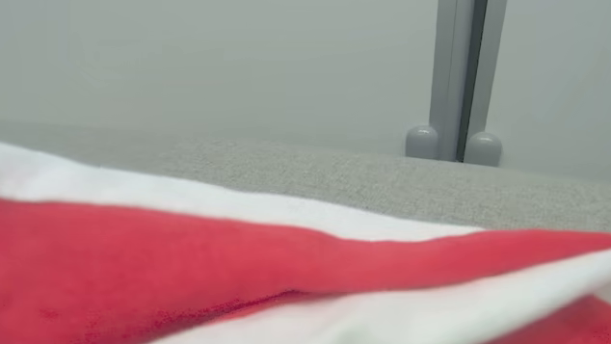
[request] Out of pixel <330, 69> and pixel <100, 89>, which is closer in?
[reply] Pixel <330, 69>.
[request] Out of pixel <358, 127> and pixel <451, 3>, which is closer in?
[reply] Pixel <451, 3>.
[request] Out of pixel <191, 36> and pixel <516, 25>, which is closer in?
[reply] Pixel <516, 25>.
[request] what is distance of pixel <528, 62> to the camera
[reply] 52.9 cm.
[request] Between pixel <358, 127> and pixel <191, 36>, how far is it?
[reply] 25.5 cm.
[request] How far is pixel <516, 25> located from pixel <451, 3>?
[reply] 6.9 cm.
